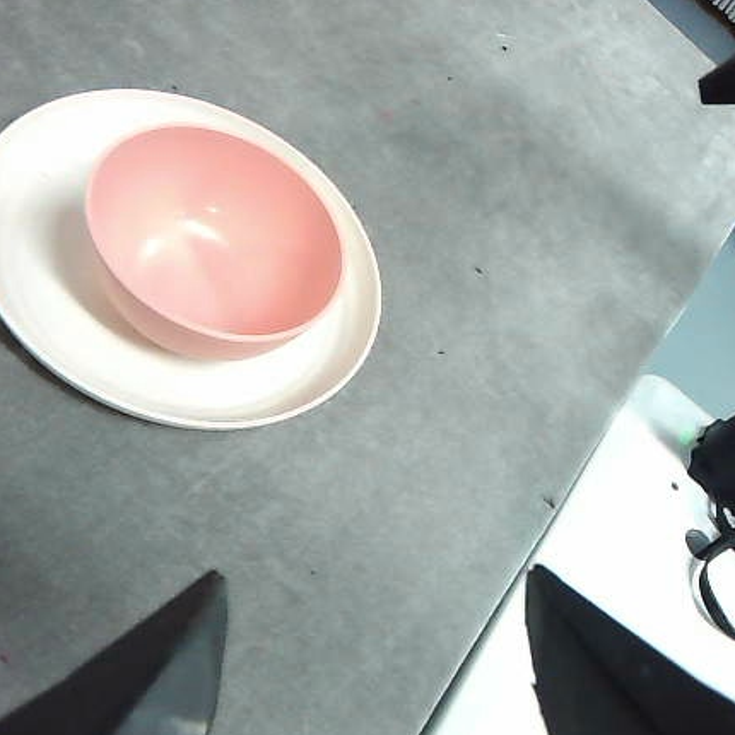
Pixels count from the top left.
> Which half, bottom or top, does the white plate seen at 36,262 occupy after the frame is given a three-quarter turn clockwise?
bottom
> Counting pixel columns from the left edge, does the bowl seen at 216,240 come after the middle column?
no
